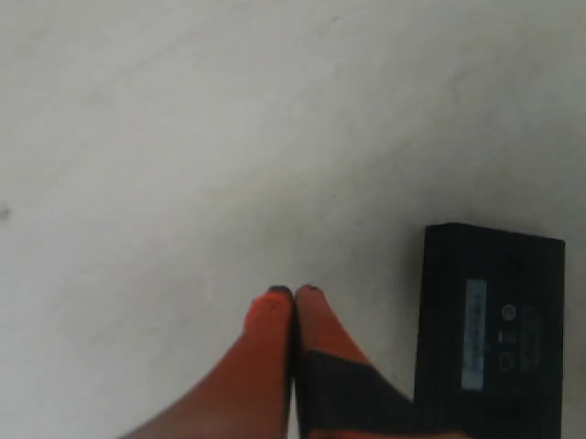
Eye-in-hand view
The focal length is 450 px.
* **the point at (57, 289) z-depth (cm):** 17.0
* **the point at (516, 413)-the point at (263, 384) closer to camera:** point at (263, 384)
* **closer to viewer the point at (526, 294) vs the point at (308, 356):** point at (308, 356)
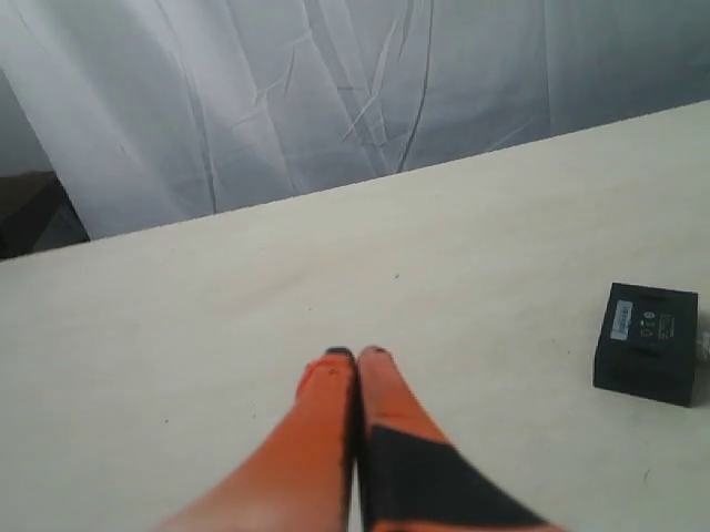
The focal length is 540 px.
* **the point at (395, 388) z-depth (cm):** 9.7
* **the point at (622, 169)-the point at (173, 454) closer to camera:** point at (173, 454)
* **closer to viewer the point at (403, 431) vs the point at (346, 251):** point at (403, 431)
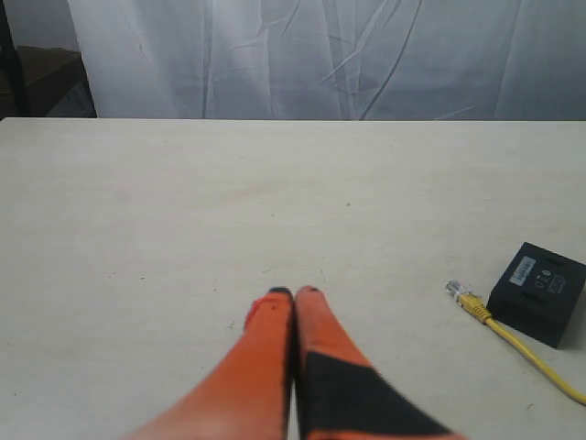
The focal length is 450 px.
* **the point at (241, 82) z-depth (cm):** 79.3
* **the point at (434, 260)-the point at (148, 336) closer to camera:** point at (148, 336)
* **closer to viewer the point at (99, 128) vs the point at (358, 31):** point at (99, 128)
